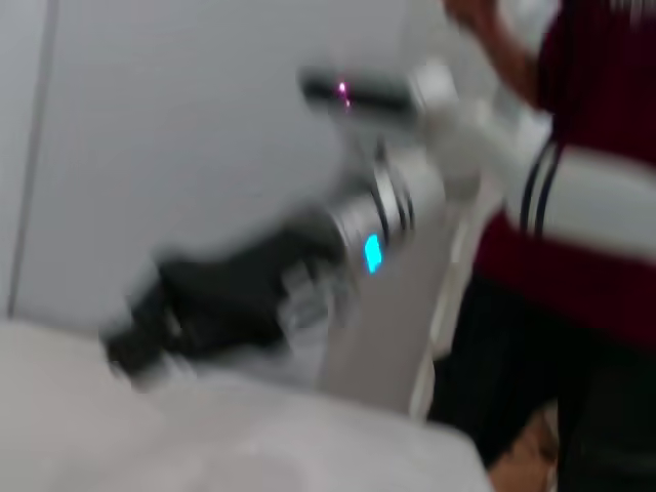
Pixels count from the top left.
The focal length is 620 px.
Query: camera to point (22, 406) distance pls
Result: 59.1 cm
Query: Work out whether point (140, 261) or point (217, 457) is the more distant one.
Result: point (140, 261)
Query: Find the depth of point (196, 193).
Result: 74.4 cm
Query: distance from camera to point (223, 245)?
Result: 76.3 cm
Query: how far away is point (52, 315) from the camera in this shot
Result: 77.2 cm
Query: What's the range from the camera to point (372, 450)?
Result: 68.5 cm
